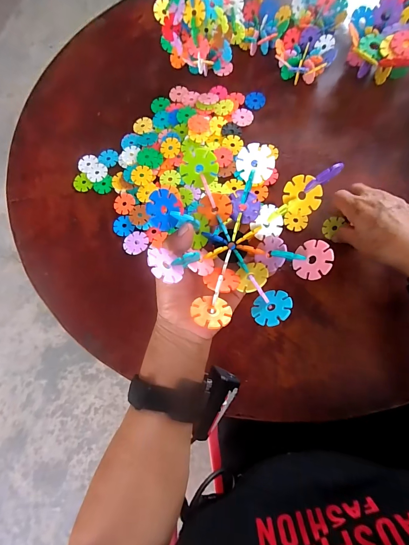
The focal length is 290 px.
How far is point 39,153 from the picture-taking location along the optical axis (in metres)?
0.459

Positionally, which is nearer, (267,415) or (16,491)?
(267,415)

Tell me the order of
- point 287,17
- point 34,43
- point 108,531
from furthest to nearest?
point 34,43
point 287,17
point 108,531

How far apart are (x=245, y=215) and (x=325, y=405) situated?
0.763 feet

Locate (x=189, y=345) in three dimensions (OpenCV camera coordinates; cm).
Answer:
(-1.4, 6.8, 26.6)

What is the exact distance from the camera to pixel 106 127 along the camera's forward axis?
46.4 cm

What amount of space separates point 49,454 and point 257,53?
109.2cm

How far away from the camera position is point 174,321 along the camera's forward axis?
26.3 cm

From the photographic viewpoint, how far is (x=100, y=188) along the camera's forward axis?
0.434 meters

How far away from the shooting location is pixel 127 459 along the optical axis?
0.805 ft

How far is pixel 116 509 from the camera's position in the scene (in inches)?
9.11

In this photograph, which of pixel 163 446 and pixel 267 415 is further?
pixel 267 415

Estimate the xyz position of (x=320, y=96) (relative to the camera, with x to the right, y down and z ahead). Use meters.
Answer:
(0.184, -0.278, 0.453)

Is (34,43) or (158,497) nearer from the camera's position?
(158,497)

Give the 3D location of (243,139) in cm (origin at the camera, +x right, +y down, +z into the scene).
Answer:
(6.0, -20.2, 43.6)

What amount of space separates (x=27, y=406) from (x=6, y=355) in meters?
0.175

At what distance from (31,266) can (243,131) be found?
1.213 ft

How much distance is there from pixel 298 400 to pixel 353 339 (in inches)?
4.00

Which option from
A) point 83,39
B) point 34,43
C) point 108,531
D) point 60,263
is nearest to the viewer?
point 108,531

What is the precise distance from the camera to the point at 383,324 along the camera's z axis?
0.356m

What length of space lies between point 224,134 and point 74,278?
1.001 ft

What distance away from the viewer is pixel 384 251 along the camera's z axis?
29.4 centimetres

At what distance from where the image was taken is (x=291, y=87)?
0.460 meters
